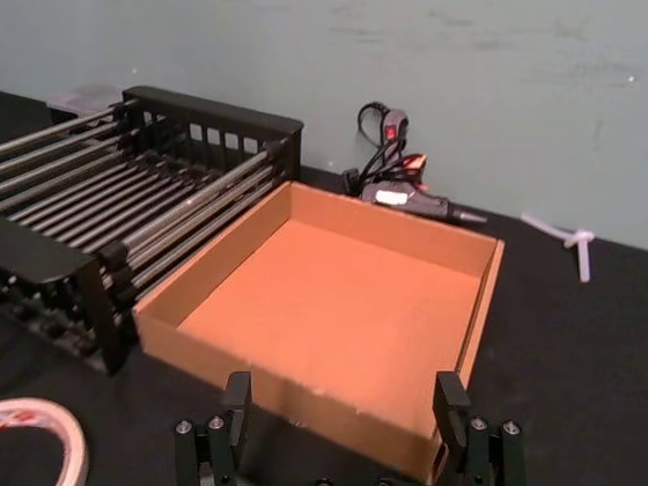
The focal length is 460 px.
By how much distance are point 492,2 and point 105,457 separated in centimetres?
43.6

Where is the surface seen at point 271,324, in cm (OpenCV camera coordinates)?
(-3.8, 5.9, 33.1)

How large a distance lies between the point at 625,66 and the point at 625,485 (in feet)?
1.02

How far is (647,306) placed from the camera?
0.37 meters

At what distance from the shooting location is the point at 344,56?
467mm

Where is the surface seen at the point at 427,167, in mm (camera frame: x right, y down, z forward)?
(111, -81, 490)

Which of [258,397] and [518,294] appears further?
[518,294]

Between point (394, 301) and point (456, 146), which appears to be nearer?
point (394, 301)

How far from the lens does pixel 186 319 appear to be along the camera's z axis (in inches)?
13.01

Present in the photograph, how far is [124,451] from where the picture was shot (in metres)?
0.25

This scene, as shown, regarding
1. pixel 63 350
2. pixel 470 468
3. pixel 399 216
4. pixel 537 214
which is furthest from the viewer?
pixel 537 214

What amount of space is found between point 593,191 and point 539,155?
0.06 meters

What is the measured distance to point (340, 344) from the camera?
31.8cm

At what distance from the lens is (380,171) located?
1.472 ft

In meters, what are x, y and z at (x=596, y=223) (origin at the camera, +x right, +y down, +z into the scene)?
(0.267, -0.019, 0.442)

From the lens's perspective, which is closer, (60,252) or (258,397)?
(60,252)

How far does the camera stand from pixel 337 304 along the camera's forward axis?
0.35 meters

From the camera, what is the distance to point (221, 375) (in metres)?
0.28

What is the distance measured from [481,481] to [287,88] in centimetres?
46.0

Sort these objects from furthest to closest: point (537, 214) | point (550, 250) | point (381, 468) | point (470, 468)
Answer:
point (537, 214), point (550, 250), point (381, 468), point (470, 468)

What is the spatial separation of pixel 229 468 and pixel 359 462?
127 mm

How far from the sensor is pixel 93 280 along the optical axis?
0.25 metres

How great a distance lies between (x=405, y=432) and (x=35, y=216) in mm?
371
